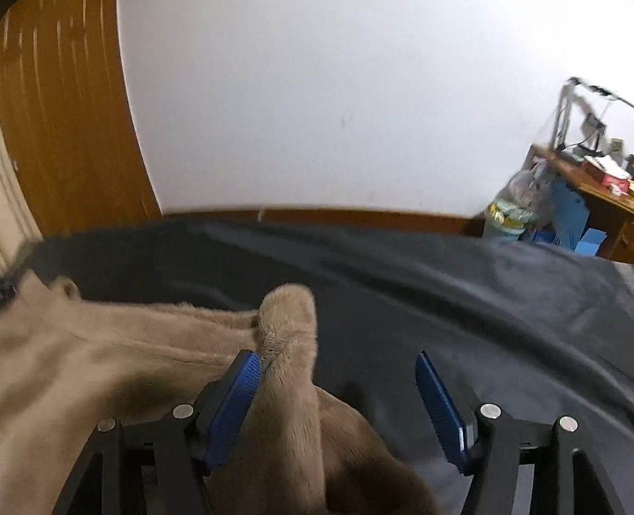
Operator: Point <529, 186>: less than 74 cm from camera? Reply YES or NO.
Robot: NO
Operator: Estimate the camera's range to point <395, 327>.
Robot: The image puts point <395, 327> at a depth of 19.6 cm.
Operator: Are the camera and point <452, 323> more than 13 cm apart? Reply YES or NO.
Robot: YES
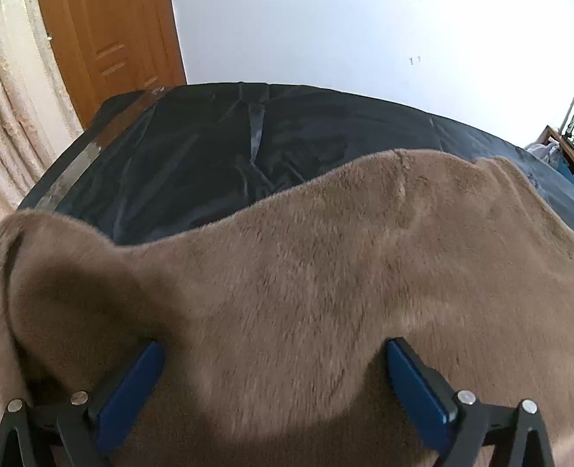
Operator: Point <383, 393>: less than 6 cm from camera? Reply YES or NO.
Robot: NO
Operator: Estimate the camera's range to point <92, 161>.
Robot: The image puts point <92, 161> at a depth of 19.4 cm.
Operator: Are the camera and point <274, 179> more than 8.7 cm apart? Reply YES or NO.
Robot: YES
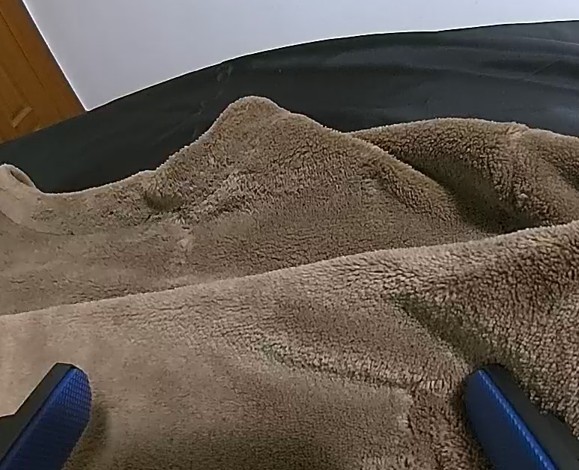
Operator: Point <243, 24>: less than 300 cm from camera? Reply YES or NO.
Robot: YES
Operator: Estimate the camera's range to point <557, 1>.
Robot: The image puts point <557, 1> at a depth of 111.1 cm.
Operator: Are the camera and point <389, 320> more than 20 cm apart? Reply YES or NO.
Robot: NO
